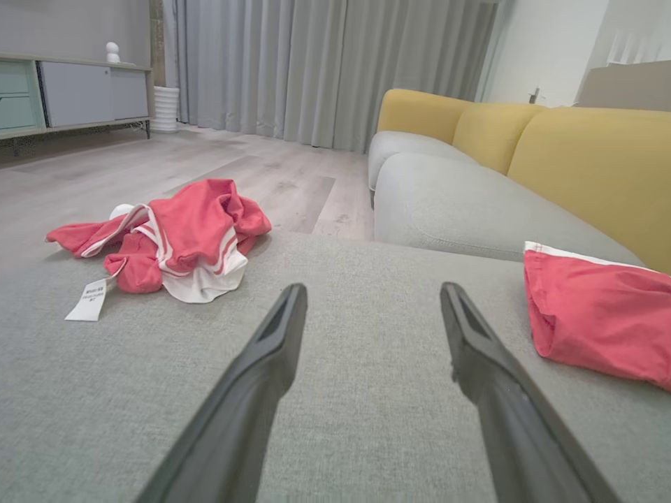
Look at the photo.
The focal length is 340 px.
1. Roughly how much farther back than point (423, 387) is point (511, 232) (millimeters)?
458 millimetres.
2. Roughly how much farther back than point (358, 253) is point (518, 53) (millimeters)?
2087 millimetres.
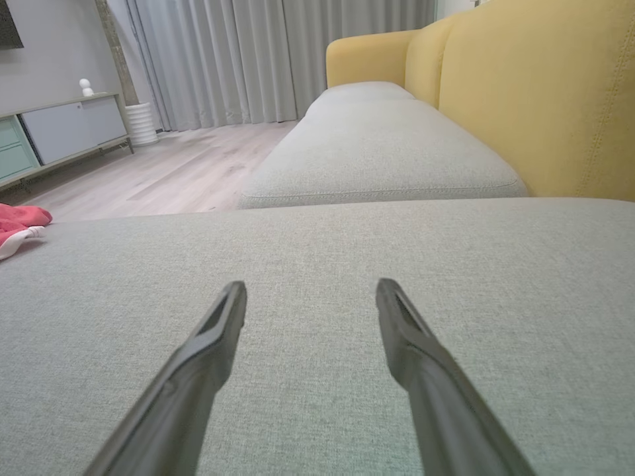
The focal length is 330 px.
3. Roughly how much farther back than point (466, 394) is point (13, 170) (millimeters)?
1790 millimetres.
